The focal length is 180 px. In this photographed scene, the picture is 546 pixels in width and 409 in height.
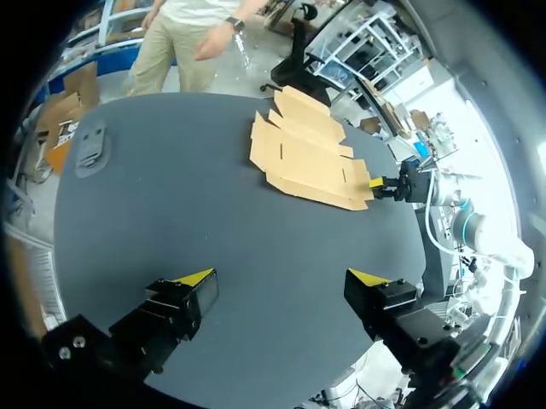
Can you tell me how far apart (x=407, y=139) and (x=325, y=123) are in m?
1.295

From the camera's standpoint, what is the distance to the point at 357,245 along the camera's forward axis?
402 millimetres

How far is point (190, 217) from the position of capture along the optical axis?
0.241 m

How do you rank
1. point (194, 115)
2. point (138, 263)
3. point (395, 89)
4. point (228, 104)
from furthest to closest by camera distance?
point (395, 89)
point (228, 104)
point (194, 115)
point (138, 263)

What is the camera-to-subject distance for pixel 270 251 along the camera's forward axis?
28.8 cm

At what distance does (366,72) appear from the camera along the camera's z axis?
2.213 m

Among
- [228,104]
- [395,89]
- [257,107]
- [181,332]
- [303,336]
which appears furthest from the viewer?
[395,89]

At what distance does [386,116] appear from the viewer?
117.3 cm

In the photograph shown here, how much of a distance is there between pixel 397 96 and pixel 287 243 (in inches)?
170.64

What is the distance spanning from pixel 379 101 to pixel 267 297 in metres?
1.731

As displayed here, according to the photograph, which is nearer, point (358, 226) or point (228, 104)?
point (228, 104)

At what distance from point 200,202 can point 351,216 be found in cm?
34.3

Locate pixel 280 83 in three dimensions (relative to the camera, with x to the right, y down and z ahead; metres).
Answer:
(-0.007, -1.065, 1.224)

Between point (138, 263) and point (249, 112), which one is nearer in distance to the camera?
point (138, 263)

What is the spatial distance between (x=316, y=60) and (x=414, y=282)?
6.145 ft

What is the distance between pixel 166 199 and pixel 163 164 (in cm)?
6.2

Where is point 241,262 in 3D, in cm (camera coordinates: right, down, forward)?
(-5.9, 7.8, 25.8)

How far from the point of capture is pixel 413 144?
56.35 inches

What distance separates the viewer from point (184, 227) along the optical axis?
23.2 centimetres

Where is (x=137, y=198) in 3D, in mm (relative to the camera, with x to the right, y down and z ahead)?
(-212, -17, 204)

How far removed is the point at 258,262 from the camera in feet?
0.890

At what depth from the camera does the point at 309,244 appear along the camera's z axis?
0.331m
